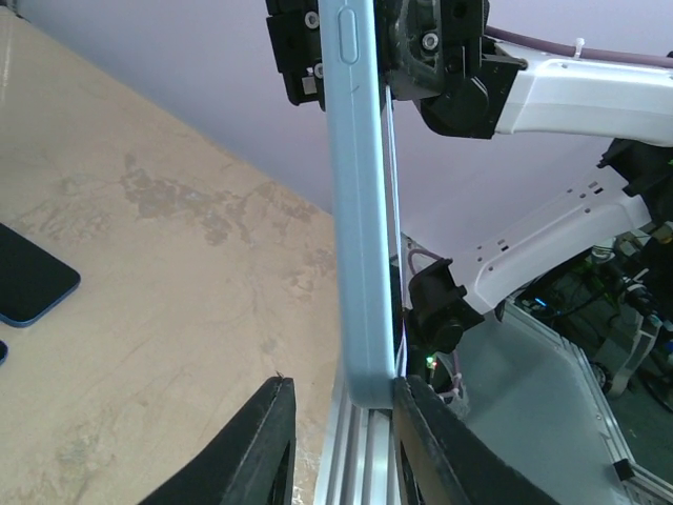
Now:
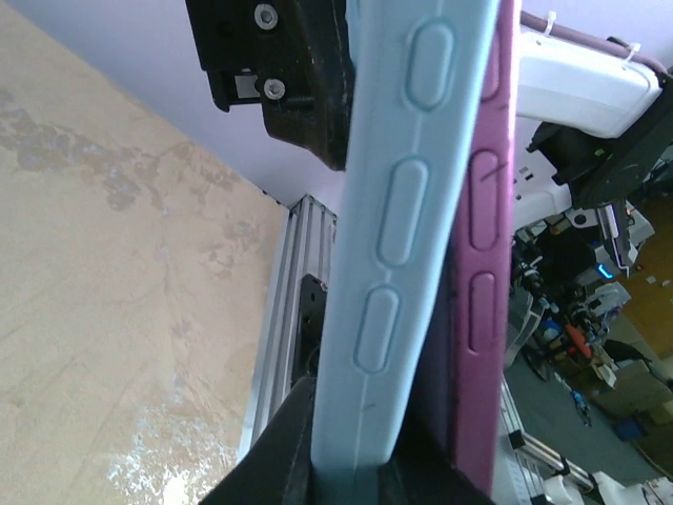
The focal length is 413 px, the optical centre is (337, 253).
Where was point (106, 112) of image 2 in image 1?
[203, 163]
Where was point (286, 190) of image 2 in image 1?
hidden
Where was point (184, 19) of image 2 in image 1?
[263, 77]
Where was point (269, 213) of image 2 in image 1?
hidden
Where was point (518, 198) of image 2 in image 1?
[587, 211]
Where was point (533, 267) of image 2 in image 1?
[638, 281]
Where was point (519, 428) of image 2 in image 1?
[628, 458]
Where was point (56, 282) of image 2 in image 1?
[168, 307]
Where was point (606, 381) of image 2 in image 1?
out of view
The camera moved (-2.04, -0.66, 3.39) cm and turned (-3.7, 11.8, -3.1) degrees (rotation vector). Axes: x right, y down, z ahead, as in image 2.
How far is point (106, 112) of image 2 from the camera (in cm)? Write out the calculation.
Same point in image 1: (203, 163)
Lens distortion: small
Corrected for the turn = (203, 163) rotated by (3.7, -11.8, 3.1) degrees = (104, 114)
Parallax in x = 104 − 106 = -2 px, too small to triangulate
Estimated depth ≈ 52.2 cm
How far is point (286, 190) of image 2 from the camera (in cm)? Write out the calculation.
Same point in image 1: hidden, so can't triangulate
Estimated depth ≈ 76.3 cm
